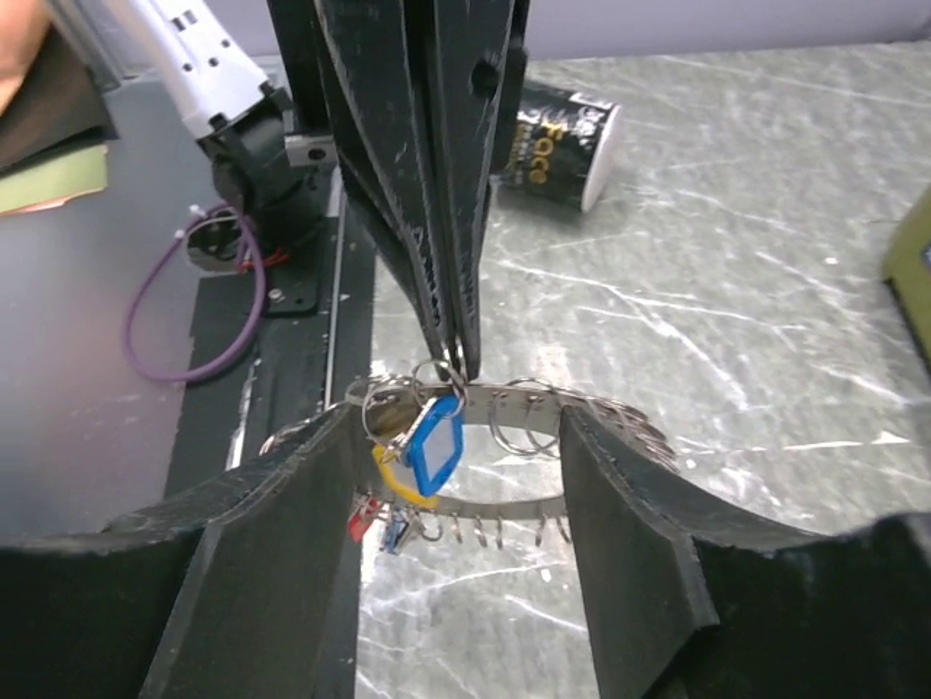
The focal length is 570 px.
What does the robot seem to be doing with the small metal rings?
hanging or removing tagged rings
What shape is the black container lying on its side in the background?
It is shaped like a cylinder.
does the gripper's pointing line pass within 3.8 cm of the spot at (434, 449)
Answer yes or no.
Yes.
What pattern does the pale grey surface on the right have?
marble-like white veins
